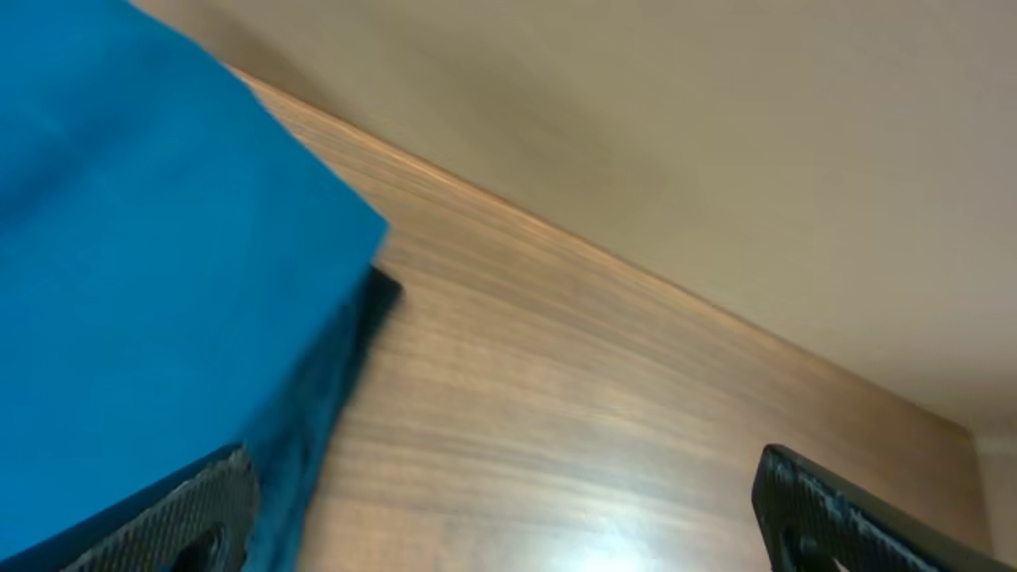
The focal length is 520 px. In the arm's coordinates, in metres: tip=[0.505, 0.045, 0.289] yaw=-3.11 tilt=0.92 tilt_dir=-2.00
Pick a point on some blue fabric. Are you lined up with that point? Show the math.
Blue fabric: at (188, 237)
Spot straight below the gripper: (300, 466)
Offset right in the image ≈ -0.069 m
Offset up in the image ≈ 0.091 m
Image right, in the arm's axes = (cos(yaw), sin(yaw)) = (cos(-3.11), sin(-3.11)) = (-1.000, -0.032)
Image up, in the arm's axes = (-sin(yaw), cos(yaw)) = (0.032, -1.000)
Move = offset right × image right + offset up × image up = -0.069 × (-1.000, -0.032) + 0.091 × (0.032, -1.000) = (0.072, -0.089) m
New position = tip + move = (0.505, 0.045) + (0.072, -0.089) = (0.577, -0.044) m
Length of the move = √(0.072² + (-0.089)²) = 0.114 m
Lined up (within 0.02 m)? 0.114 ≥ 0.02, so no
